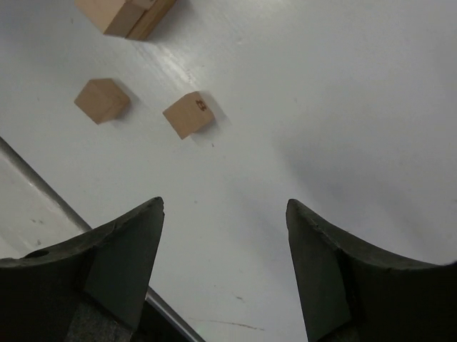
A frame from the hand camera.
Input: If you slide a card upward over the picture from the bottom, which of the plain tan cube seen at (x=102, y=100) or the rectangular block seen at (x=154, y=14) disappears later?
Output: the rectangular block
Input: For a person standing where the camera is and facing the same way, which hand, right or left, is farther from the rectangular block seen at (x=154, y=14)?
Output: right
